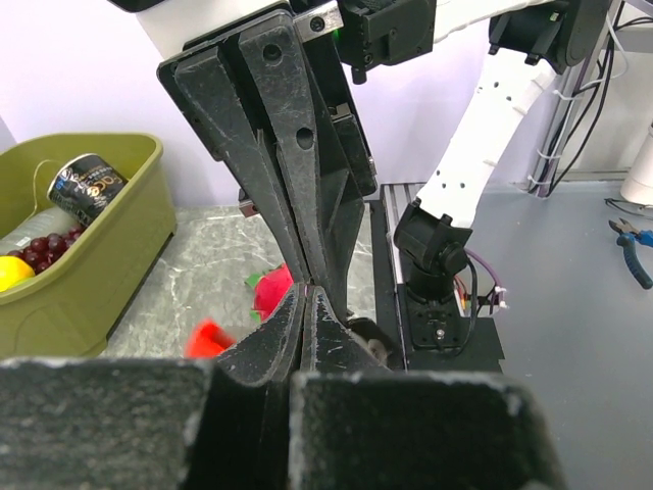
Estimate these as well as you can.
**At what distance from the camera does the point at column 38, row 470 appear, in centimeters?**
3

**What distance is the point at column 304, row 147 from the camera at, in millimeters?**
162

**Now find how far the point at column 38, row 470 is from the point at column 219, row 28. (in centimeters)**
17

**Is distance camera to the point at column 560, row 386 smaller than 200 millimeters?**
no

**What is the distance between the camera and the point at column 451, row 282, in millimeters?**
541

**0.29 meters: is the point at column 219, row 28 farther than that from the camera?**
no

